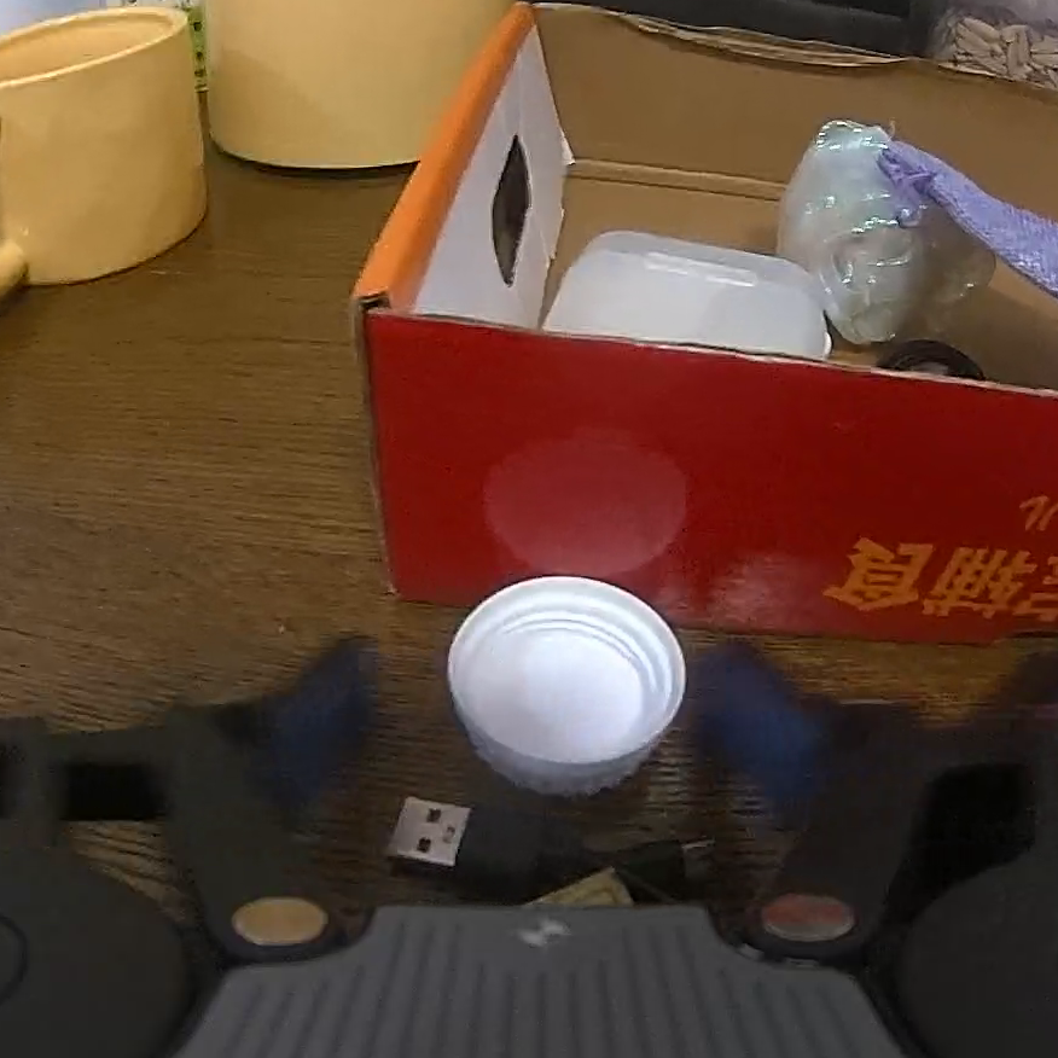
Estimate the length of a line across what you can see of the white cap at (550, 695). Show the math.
True size ≈ 3.7 cm
Opposite edges: (498, 772), (622, 591)
Size in the image = √((622 - 498)² + (772 - 591)²) = 219 px
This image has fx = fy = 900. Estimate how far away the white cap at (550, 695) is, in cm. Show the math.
Depth = focal length · true size / size in the image = 900 · 3.7 / 219 = 15.2 cm
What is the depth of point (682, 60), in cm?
32.0
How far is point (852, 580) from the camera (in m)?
0.165
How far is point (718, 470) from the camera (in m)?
0.150
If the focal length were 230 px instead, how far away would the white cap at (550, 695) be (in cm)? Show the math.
Depth = focal length · true size / size in the image = 230 · 3.7 / 219 = 3.9 cm
